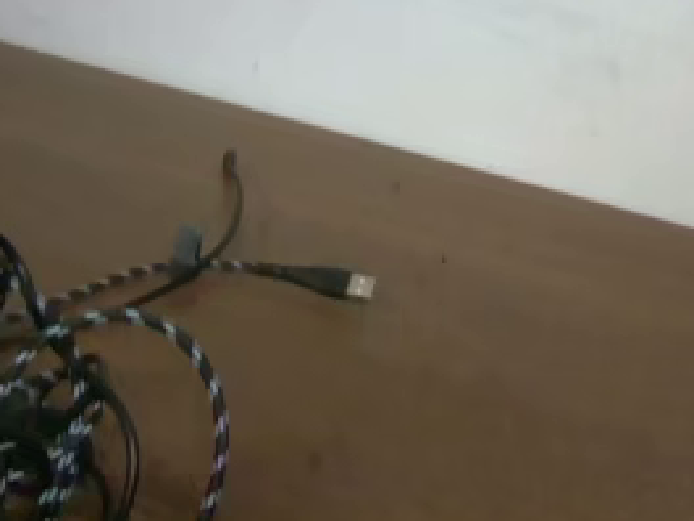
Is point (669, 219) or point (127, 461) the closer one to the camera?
point (127, 461)

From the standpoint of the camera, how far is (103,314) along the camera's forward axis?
431mm

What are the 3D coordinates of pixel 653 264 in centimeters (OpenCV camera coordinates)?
(20.0, 0.2, 53.4)

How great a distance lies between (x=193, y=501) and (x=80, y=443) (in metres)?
0.045

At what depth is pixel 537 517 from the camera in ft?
1.098

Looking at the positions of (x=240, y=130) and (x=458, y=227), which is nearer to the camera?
(x=458, y=227)

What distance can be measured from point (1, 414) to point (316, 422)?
12.2cm

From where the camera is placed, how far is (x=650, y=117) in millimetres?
569

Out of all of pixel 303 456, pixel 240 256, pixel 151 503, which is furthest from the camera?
pixel 240 256

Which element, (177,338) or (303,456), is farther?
(177,338)

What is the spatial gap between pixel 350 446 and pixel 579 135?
0.330 meters

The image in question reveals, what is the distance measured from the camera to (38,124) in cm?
62.6

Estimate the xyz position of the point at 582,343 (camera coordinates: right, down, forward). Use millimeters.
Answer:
(127, 45, 446)

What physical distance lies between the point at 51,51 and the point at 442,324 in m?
0.465

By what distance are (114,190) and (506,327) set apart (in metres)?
0.254

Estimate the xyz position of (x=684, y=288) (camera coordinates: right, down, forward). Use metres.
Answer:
(0.212, 0.017, 0.509)

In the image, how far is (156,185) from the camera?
563 millimetres

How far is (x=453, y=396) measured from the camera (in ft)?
1.312

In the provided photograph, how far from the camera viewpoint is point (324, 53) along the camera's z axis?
0.654 metres

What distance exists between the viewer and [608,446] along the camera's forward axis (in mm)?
374

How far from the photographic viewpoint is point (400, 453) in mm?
363

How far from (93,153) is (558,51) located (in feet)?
1.034

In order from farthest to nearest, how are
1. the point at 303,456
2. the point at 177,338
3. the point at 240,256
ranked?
the point at 240,256, the point at 177,338, the point at 303,456
